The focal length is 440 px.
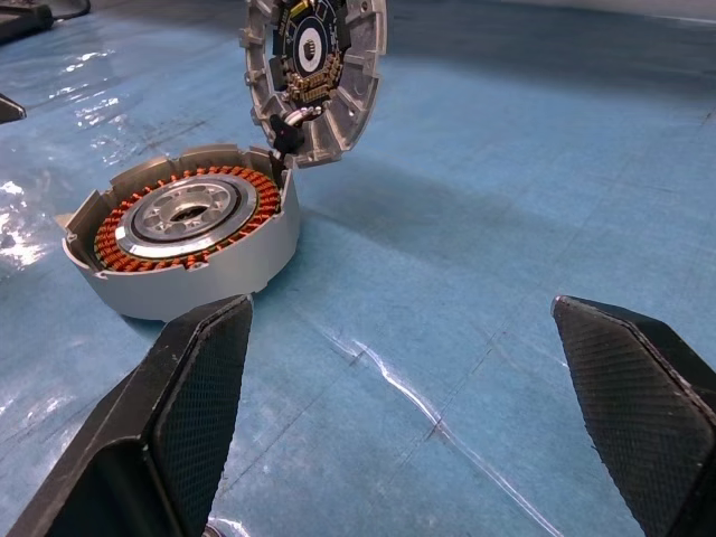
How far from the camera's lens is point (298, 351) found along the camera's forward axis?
0.16m

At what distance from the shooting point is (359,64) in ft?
0.52

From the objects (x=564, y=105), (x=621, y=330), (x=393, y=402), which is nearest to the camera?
(x=621, y=330)

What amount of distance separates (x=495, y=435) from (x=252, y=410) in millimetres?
76

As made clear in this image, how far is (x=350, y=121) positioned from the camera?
168 mm

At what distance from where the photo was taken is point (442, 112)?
0.970 feet

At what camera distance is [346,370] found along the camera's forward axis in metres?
0.15

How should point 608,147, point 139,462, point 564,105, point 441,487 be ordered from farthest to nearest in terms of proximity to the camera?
1. point 564,105
2. point 608,147
3. point 441,487
4. point 139,462

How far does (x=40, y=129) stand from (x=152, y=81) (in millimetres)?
116

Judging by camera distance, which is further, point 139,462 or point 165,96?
point 165,96

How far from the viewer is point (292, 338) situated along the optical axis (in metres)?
0.16

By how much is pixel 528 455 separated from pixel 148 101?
408 millimetres

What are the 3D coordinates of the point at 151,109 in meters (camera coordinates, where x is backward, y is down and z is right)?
(-0.371, -0.141, -0.174)

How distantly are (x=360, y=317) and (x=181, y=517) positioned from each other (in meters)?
0.11

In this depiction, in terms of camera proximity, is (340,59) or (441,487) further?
(340,59)

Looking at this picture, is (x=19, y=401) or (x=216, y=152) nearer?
(x=19, y=401)

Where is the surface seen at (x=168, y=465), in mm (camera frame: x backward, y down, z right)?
(-61, 27, -26)

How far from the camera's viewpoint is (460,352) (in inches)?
5.93

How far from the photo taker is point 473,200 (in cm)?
21.5

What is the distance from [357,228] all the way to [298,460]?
11.2 cm

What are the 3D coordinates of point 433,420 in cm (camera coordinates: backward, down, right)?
(-13.4, 4.5, 2.4)

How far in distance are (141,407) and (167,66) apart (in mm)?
500

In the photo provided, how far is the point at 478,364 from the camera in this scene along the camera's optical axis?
0.481 feet
